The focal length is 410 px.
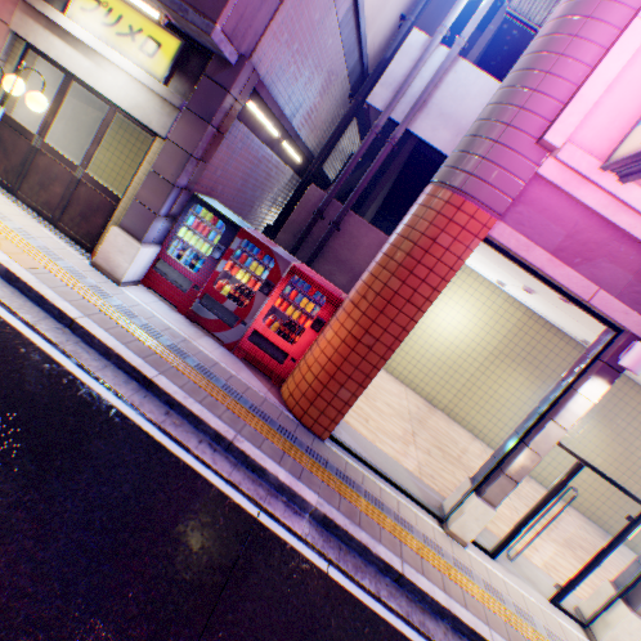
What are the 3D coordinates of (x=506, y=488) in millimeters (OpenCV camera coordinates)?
(2964, 2678, 6854)

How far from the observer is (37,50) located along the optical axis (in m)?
6.86

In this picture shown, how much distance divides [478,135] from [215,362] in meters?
5.57

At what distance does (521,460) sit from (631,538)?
11219 mm

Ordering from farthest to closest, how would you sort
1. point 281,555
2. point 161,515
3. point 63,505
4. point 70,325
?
point 70,325 > point 281,555 > point 161,515 > point 63,505

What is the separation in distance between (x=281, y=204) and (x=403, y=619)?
1132cm

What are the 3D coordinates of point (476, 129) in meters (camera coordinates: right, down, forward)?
(2.41, -2.98, 6.38)

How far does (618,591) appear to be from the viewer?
7.14m

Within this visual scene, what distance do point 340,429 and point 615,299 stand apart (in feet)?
16.2

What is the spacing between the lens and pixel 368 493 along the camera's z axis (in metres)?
6.59

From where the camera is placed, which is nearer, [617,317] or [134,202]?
[617,317]

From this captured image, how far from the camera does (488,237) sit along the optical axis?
253 inches

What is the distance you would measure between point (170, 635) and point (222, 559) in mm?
899

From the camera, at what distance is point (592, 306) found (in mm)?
6264

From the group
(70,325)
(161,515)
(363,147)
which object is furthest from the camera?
(363,147)

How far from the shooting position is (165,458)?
15.7 ft

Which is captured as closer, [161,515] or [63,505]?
[63,505]

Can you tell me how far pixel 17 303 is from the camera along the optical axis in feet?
17.7

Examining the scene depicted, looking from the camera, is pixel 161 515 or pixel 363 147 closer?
pixel 161 515

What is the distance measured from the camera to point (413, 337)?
14.1 metres

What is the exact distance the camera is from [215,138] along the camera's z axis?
22.9 feet

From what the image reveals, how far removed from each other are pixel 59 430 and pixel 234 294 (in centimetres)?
402

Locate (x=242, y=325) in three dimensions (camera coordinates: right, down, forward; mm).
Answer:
(-1470, 71, 7636)
